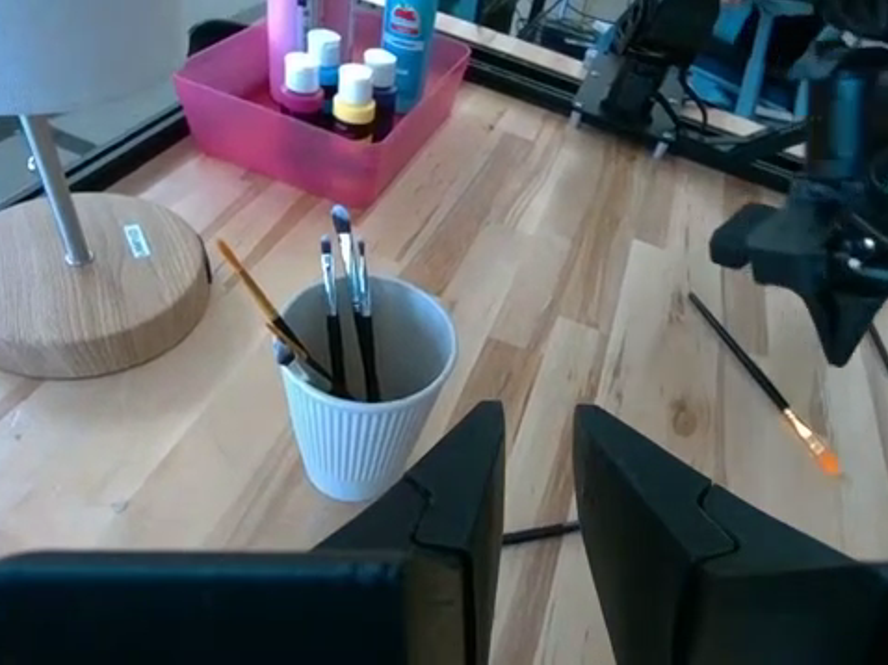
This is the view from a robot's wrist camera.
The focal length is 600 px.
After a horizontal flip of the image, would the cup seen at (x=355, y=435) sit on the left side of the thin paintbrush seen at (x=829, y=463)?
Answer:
no
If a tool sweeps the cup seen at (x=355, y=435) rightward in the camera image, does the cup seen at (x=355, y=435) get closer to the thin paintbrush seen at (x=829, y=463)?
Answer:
yes
